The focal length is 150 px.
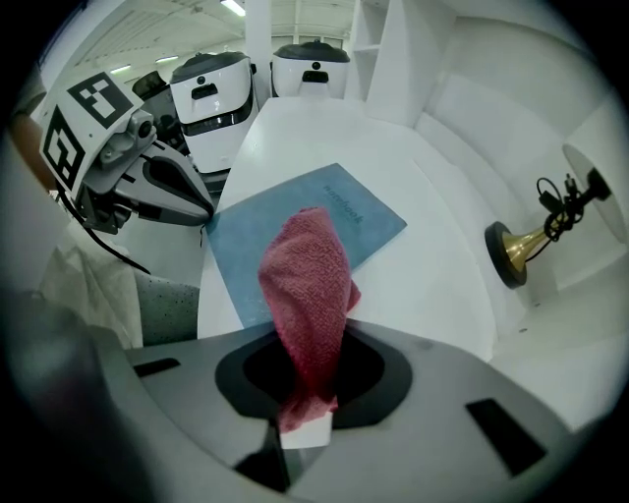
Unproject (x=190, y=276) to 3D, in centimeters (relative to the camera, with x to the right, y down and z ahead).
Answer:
(-98.6, 22.8, 93.1)

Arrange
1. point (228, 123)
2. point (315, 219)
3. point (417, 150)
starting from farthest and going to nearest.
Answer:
1. point (228, 123)
2. point (417, 150)
3. point (315, 219)

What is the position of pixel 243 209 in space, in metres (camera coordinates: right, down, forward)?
(-0.094, -0.047, 0.173)

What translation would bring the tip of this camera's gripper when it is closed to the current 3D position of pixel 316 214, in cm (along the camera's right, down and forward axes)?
(0.6, -7.8, 0.8)

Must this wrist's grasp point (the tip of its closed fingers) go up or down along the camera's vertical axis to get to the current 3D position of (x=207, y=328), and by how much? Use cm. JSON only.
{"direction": "down", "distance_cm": 2.5}

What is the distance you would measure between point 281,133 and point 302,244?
0.332 meters

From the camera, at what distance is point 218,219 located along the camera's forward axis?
16.3 cm

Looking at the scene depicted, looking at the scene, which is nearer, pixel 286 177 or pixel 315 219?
pixel 315 219

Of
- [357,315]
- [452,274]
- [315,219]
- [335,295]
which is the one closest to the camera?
[335,295]

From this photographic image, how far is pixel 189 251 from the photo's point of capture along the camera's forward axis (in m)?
1.009

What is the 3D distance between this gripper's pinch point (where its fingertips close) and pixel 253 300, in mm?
56

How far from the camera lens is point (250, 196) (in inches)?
7.28

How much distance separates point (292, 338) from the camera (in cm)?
6.8

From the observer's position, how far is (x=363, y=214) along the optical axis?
0.182 m

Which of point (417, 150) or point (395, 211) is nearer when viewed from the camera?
point (395, 211)

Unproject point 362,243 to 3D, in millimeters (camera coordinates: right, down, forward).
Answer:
(49, -4, 163)

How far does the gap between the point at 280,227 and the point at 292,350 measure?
12.5cm

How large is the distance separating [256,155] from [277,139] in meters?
0.074

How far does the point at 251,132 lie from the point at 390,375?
17.92 inches

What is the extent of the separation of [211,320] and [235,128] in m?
1.210

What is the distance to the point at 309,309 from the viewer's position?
0.074 metres

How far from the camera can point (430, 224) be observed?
196 millimetres

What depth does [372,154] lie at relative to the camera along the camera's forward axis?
0.275 m

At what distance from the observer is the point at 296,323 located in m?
0.071

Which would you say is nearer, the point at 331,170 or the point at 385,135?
the point at 331,170

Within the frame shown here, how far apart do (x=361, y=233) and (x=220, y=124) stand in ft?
4.001

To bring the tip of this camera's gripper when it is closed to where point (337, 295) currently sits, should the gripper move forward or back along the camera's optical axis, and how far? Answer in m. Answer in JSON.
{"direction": "back", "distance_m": 0.023}
